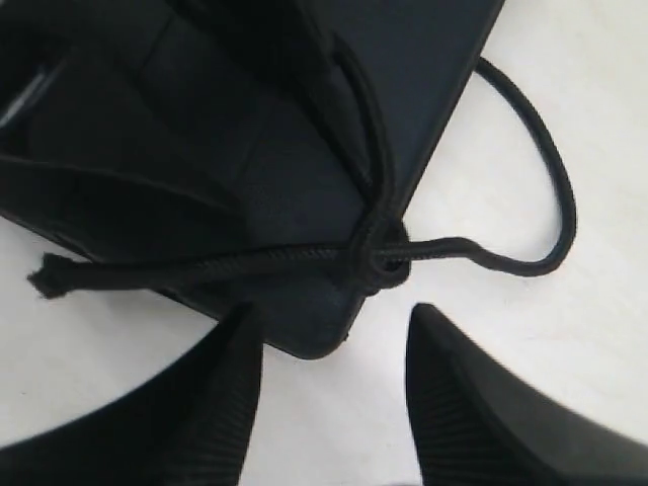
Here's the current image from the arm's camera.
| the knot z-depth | 19.2 cm |
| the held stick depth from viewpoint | no held stick in view |
